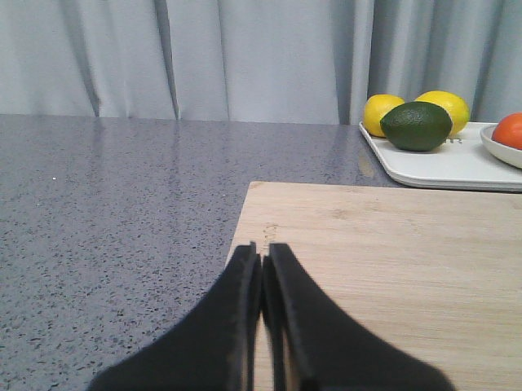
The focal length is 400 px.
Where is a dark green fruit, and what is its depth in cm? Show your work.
Position in the image: (418, 126)
Edge pixels: (416, 102), (416, 151)
Span in the image = 151 - 102 = 49 px
Real span: about 6.3 cm
Distance = focal length * real span / span in the image = 400 * 6.3 / 49 = 51.4 cm
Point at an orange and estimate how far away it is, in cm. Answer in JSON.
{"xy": [508, 130], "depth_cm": 47.4}
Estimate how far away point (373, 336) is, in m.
0.07
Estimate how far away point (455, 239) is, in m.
0.29
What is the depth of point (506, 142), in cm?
47.4
